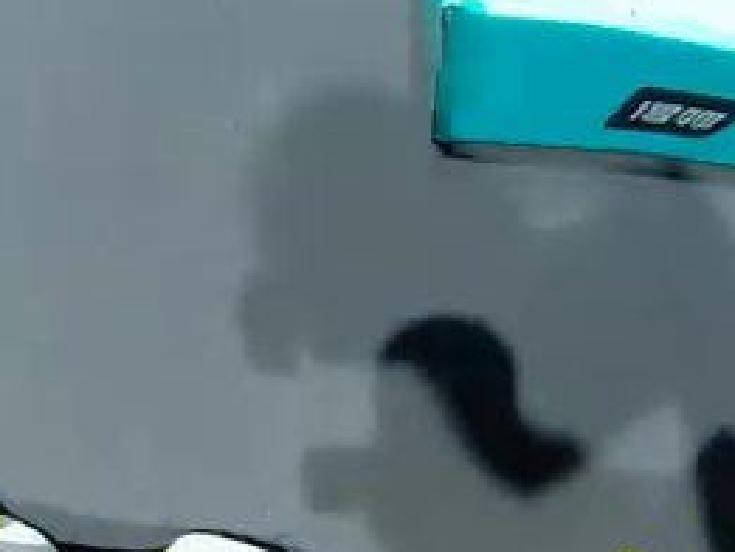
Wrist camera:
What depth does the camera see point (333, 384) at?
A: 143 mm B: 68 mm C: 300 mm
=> C
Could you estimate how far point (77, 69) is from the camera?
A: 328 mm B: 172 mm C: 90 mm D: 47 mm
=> A
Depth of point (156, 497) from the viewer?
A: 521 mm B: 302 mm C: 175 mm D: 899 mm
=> B
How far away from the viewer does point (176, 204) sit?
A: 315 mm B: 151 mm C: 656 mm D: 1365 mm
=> A
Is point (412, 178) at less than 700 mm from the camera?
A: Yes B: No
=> A
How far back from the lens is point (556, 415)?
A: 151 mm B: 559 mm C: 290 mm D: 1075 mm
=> C
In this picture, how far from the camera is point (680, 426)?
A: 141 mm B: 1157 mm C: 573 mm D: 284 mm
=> D
